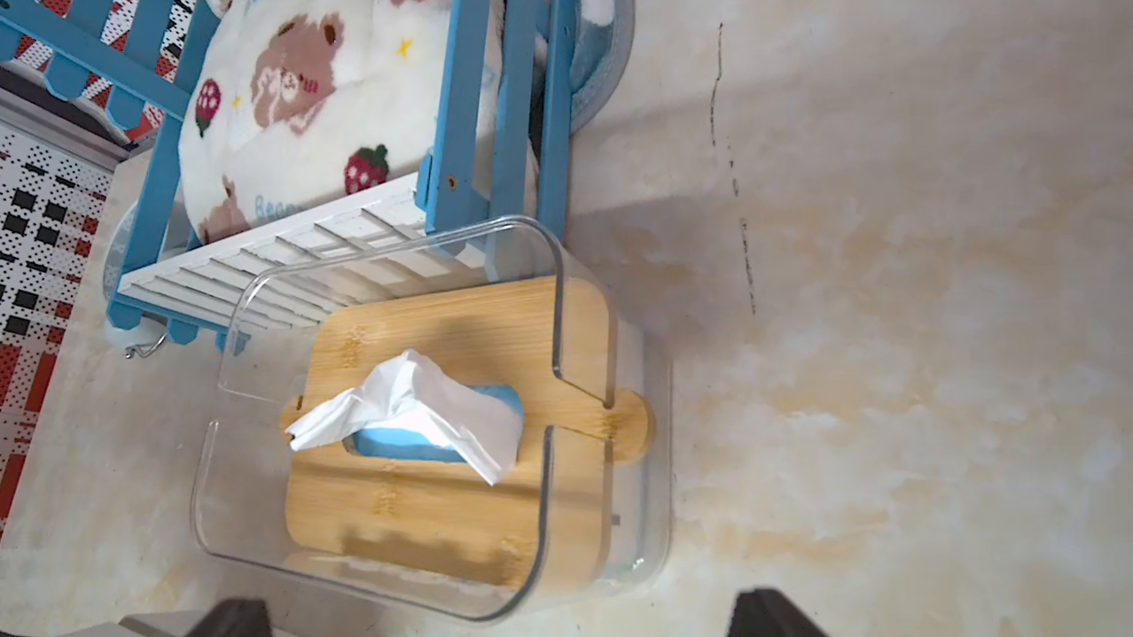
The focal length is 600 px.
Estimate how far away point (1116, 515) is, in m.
0.178
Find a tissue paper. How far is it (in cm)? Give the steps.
Position in the image: (406, 397)
Endpoints: (334, 396), (521, 428)
Apparent span = √((521 - 334)² + (428 - 396)²) = 190 px
Real span ≈ 7.5 cm
Depth = focal length · real span / apparent span = 600 · 7.5 / 190 = 23.7 cm
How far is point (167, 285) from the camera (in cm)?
38.5
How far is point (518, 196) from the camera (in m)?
0.284
